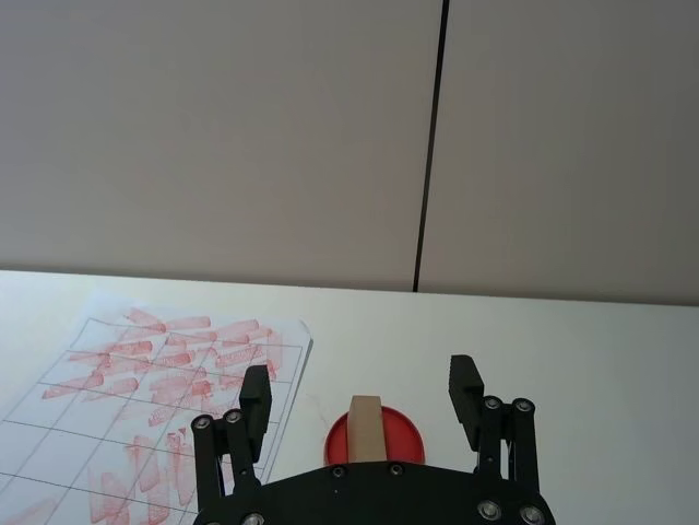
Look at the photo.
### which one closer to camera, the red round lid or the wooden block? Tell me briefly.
That would be the wooden block.

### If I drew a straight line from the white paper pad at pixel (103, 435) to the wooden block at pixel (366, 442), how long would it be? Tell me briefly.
It's about 18.9cm.

